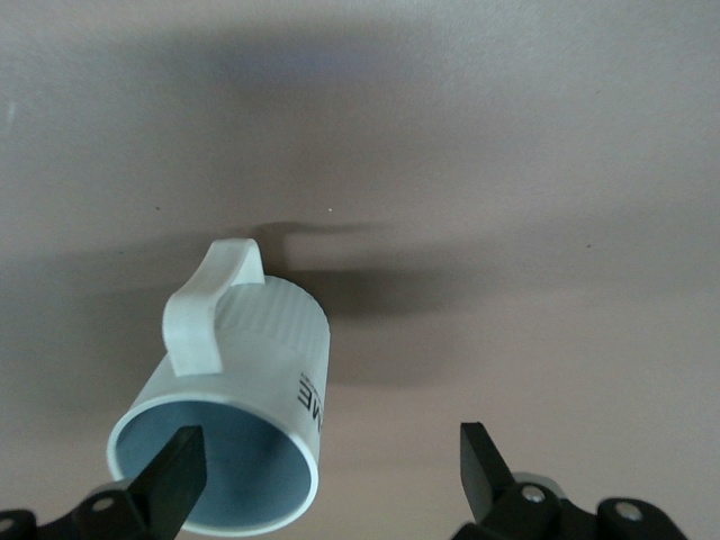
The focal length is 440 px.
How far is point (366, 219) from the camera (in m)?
0.223
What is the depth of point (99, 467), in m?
0.325
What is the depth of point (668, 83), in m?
0.187
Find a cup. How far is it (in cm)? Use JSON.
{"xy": [241, 374], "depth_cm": 16.9}
